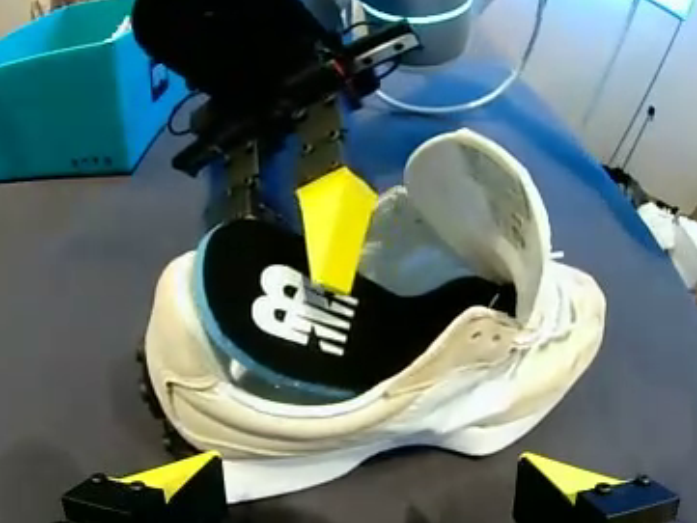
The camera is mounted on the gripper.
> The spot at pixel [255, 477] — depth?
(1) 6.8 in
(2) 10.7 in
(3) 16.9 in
1
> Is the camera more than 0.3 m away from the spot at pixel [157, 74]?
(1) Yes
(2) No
1
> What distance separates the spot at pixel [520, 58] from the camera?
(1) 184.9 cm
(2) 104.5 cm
1
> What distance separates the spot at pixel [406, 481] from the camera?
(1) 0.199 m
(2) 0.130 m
1
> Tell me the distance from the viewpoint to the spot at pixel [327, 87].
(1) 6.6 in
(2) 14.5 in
1
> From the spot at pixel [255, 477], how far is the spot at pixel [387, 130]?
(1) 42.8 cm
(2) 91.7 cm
1
